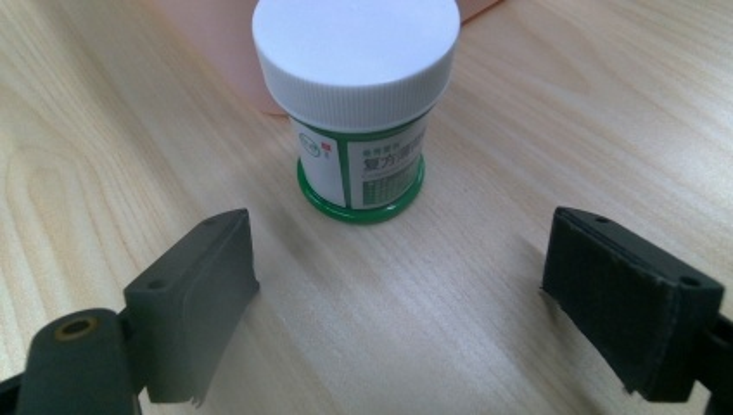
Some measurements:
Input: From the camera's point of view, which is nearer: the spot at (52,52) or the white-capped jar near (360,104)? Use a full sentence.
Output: The nearer to the camera, of the spot at (52,52) and the white-capped jar near (360,104), is the white-capped jar near (360,104).
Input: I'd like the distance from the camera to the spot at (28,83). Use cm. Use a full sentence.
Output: The distance between the lens and the spot at (28,83) is 14.0 cm.
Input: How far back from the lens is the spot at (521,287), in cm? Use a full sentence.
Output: The spot at (521,287) lies at roughly 10.2 cm from the camera.
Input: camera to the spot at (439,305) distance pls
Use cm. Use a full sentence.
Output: From where the picture was taken, the spot at (439,305) is about 10.0 cm away.
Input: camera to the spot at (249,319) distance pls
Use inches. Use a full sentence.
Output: The spot at (249,319) sits 3.9 in from the camera.
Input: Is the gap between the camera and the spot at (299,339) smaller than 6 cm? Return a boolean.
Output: false
